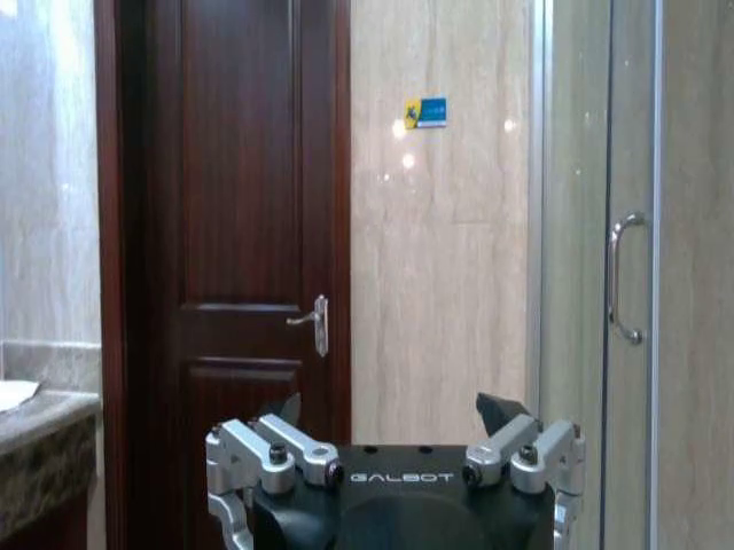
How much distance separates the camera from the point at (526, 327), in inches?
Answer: 41.2 inches.
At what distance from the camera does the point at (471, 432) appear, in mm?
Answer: 1069 millimeters.
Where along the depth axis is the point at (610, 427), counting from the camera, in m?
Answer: 0.667 meters.
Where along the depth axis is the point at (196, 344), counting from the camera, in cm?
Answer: 128.1 centimeters.
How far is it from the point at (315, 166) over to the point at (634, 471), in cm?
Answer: 100.2 centimeters.
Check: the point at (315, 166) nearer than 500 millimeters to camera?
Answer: No.
